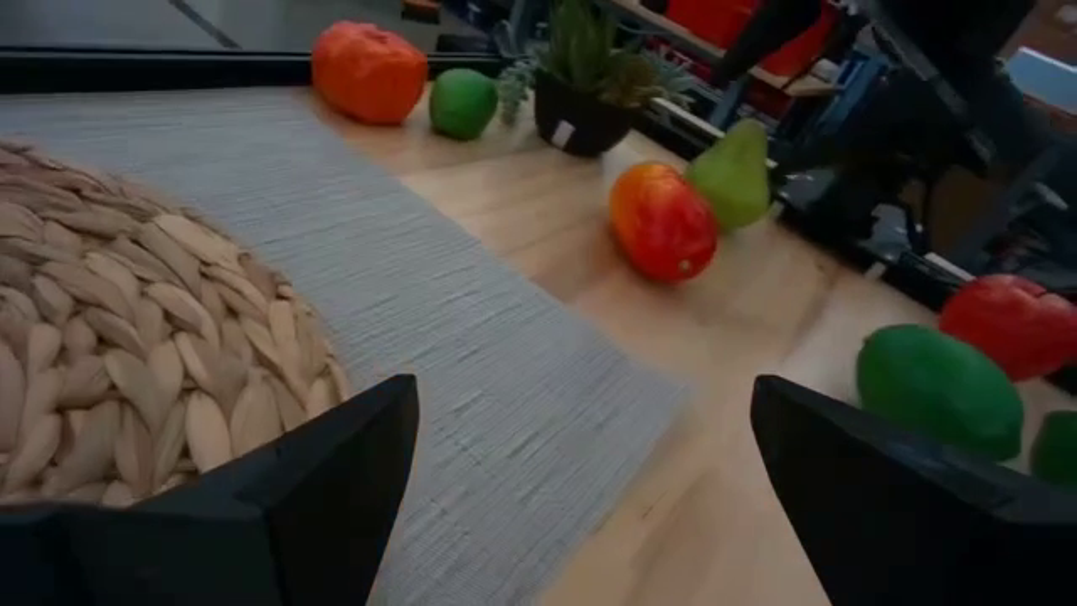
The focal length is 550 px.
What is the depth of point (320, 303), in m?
0.247
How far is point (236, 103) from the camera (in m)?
0.358
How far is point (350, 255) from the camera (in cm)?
28.1
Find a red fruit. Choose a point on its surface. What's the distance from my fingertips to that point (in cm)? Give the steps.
Where the fingertips would meet: at (592, 403), depth ~ 11.0 cm
Red fruit: at (660, 212), depth ~ 34.7 cm
Ahead = object depth - fingertip depth = 34.7 - 11.0 = 23.7 cm
Right of the fingertips ~ 6.5 cm
Down from the fingertips ~ -7.9 cm
Straight-line distance = sqrt(ahead**2 + right**2 + down**2) = sqrt(23.7**2 + 6.5**2 + (-7.9)**2) = 25.8 cm
